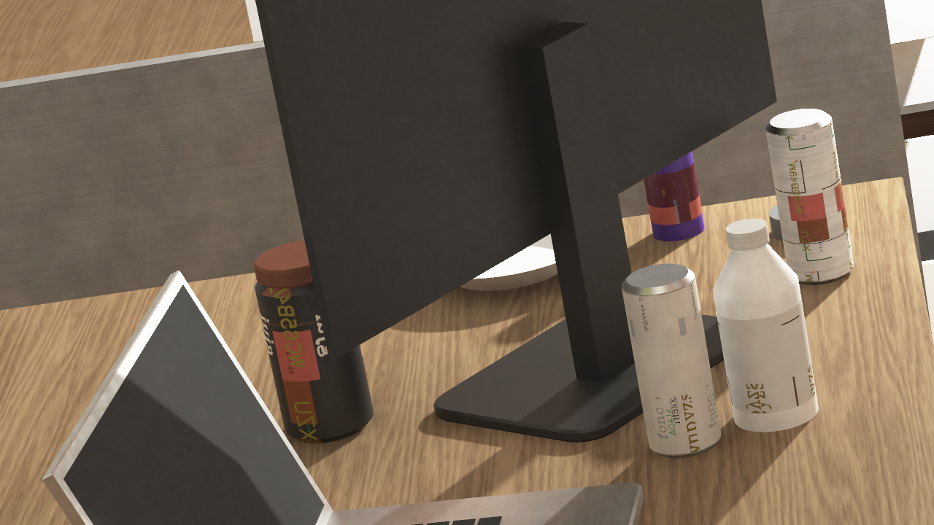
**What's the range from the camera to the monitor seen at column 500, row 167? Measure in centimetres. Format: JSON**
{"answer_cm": 264}

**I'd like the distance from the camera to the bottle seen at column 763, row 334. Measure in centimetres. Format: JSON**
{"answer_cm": 256}

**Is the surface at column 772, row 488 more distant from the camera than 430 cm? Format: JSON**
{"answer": false}

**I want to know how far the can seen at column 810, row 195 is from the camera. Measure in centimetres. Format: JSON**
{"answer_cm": 282}

